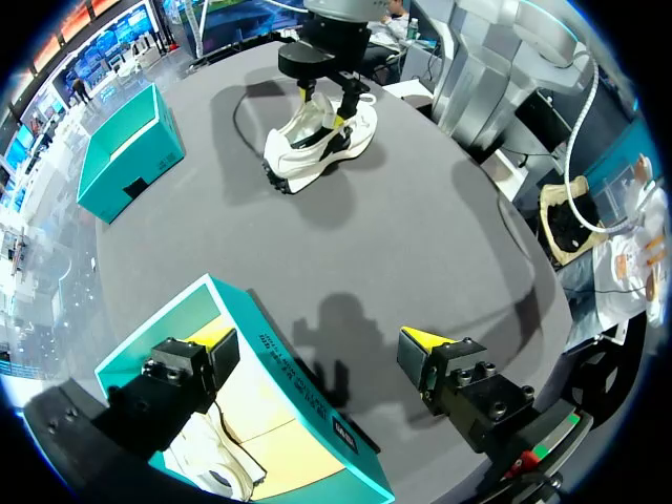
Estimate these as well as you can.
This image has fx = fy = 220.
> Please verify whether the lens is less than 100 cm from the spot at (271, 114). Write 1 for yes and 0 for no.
1
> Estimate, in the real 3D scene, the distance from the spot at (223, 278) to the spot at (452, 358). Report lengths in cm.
37.1 cm
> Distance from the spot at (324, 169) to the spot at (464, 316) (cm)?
39.5 cm
